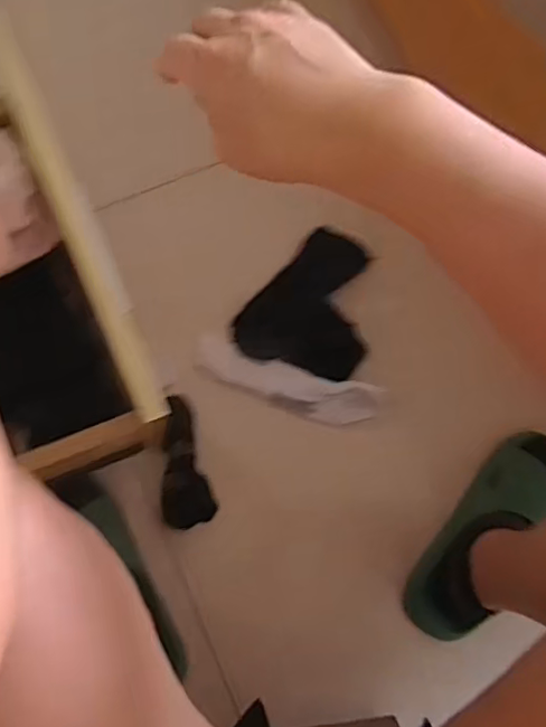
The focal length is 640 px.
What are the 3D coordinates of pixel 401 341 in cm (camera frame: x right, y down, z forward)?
(13.5, -1.9, 79.2)

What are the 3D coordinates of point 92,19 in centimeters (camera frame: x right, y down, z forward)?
(-22.9, -41.5, 79.9)

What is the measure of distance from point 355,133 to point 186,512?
51.2cm

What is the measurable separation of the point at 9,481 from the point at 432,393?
579 millimetres

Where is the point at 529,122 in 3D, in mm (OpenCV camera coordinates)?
(230, -223, 707)

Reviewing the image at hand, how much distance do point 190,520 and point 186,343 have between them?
0.768 feet

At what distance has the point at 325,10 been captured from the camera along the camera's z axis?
0.83 metres

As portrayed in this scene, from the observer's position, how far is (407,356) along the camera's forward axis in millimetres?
793

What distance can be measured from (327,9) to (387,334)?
393mm

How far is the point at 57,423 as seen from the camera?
22.83 inches

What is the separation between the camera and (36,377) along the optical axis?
0.57m

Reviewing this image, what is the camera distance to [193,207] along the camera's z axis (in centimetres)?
80.4

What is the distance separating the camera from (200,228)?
81.3 centimetres

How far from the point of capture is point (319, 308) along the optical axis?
820mm

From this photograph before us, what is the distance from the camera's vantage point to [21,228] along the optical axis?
0.53m

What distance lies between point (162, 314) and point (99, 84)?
302 millimetres

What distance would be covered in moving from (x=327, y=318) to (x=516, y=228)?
53.7 cm

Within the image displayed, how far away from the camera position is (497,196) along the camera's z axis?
283 mm
